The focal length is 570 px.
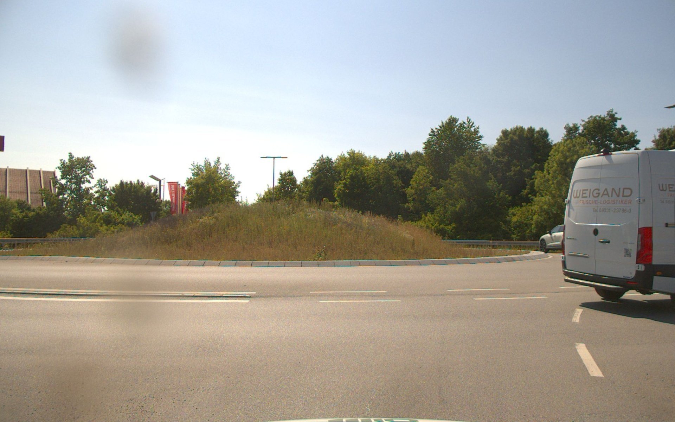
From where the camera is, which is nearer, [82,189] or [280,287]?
[280,287]

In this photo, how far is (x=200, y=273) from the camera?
50.0ft

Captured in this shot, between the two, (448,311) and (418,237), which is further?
(418,237)

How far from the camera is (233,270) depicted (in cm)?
1610

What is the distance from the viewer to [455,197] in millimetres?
55243

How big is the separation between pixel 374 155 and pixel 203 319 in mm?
71928

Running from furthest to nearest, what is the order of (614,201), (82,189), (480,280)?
(82,189)
(480,280)
(614,201)

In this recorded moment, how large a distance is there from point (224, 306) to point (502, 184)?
61.2m

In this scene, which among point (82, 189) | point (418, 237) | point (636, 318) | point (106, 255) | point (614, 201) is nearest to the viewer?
point (636, 318)

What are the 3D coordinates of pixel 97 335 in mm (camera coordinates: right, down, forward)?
(-3135, 1554, 7247)

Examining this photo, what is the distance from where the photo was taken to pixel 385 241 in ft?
80.7

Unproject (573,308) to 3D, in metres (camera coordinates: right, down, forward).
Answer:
(3.89, 1.63, 9.58)

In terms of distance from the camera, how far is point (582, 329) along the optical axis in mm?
7757

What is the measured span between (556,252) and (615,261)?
140 cm

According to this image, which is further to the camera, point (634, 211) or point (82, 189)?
point (82, 189)

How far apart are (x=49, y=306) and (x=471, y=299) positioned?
7333 mm

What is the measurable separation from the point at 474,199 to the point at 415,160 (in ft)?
68.7

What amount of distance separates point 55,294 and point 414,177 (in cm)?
5883

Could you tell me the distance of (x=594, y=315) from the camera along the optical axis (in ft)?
29.2

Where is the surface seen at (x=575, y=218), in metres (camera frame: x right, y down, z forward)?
(4.11, 0.19, 10.05)

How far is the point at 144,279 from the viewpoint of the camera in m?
13.9

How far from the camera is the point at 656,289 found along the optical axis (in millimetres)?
9122

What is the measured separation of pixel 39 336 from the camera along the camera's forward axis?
23.1ft
